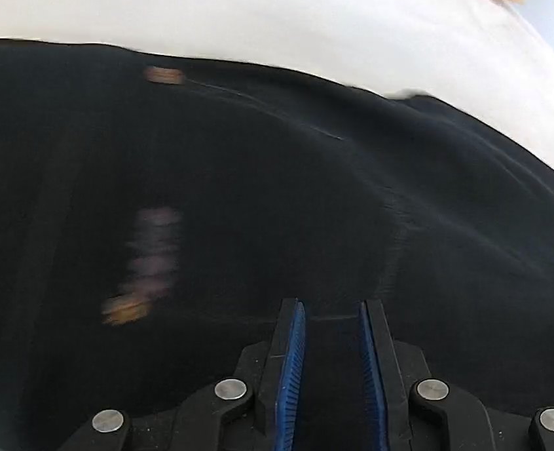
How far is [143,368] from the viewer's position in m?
0.135

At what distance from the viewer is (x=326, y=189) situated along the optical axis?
0.203m

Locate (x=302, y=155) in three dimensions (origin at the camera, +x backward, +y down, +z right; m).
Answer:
(-0.205, -0.036, 0.013)

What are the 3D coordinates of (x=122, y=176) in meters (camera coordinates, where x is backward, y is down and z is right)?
(-0.162, -0.020, -0.066)

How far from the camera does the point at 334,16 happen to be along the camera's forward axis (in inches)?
15.62

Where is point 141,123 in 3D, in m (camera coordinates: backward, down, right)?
(-0.175, -0.046, -0.063)

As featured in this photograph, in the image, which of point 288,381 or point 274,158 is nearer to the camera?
point 288,381

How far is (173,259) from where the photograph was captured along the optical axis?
0.158 meters

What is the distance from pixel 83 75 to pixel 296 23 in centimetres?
24.5

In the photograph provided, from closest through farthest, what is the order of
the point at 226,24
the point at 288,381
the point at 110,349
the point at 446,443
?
the point at 446,443 → the point at 288,381 → the point at 110,349 → the point at 226,24

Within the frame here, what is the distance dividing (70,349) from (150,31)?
0.796ft

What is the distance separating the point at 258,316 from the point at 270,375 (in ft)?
0.255

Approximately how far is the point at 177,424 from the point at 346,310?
12.3 centimetres

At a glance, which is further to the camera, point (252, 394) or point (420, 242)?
point (420, 242)

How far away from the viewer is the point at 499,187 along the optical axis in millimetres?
263

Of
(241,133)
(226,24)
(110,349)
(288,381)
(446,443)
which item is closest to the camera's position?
(446,443)

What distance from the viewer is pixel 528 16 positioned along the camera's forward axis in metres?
2.049

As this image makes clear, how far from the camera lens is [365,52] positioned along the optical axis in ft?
1.217

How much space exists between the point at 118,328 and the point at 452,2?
2.673 feet

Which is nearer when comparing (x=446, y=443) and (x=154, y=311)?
(x=446, y=443)

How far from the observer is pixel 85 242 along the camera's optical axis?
0.475ft

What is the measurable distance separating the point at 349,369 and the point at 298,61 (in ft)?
0.817

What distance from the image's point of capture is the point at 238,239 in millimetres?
173
